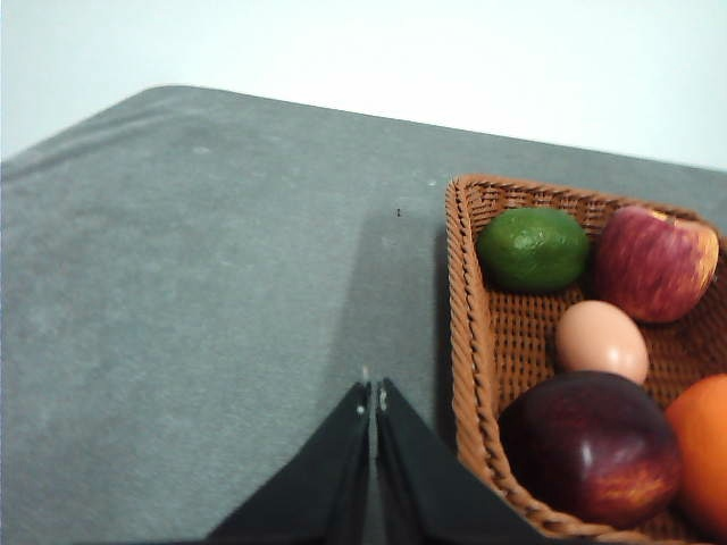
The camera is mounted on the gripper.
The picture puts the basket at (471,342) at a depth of 22.6 centimetres.
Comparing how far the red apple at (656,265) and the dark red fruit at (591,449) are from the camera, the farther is the red apple.
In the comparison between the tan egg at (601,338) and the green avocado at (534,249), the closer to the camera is the tan egg.
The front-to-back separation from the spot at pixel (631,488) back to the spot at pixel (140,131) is 37.2 centimetres.
